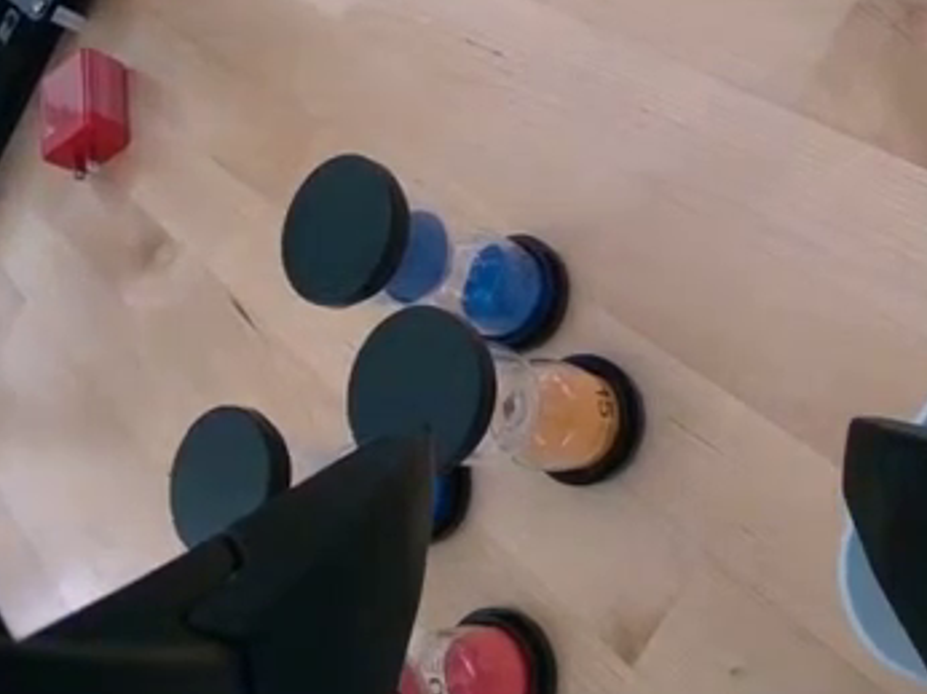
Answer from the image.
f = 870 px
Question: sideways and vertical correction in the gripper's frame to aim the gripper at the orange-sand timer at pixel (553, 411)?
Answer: Left 16 millimeters, then down 69 millimeters

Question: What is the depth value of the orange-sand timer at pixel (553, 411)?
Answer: Approximately 273 millimeters

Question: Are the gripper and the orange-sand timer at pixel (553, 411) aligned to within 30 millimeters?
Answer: No

